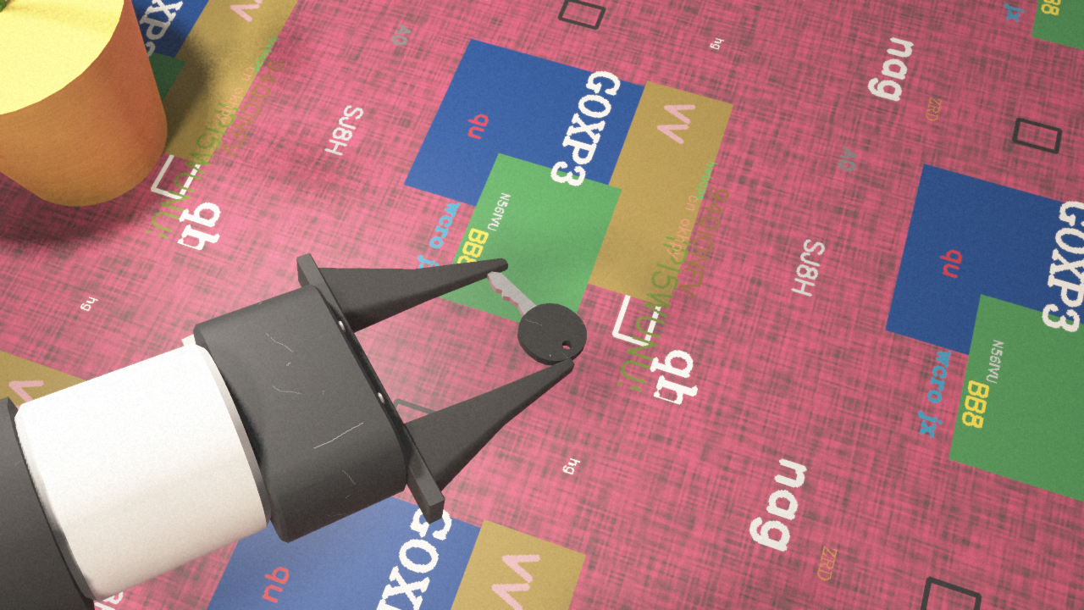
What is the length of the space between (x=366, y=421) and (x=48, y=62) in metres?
0.319

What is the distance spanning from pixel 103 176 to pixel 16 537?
1.216 ft

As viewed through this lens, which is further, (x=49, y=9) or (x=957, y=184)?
(x=957, y=184)

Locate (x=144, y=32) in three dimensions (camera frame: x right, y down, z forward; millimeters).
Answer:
(-274, -187, 707)

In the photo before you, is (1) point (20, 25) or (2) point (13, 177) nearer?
(1) point (20, 25)

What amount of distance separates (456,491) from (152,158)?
29.3 centimetres

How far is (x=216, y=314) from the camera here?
62.0 centimetres

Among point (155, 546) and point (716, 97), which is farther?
point (716, 97)

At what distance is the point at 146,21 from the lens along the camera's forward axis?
710 millimetres

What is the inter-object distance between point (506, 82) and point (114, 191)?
0.260 metres

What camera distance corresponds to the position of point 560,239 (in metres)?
0.637

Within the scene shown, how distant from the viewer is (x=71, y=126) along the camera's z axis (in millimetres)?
564

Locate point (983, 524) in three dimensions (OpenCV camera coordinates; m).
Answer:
(0.242, 0.120, 0.562)

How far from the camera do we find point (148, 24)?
0.709 meters

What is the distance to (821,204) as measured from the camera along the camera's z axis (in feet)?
2.113

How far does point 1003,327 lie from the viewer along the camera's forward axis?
609 millimetres

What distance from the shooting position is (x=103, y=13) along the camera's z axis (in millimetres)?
552
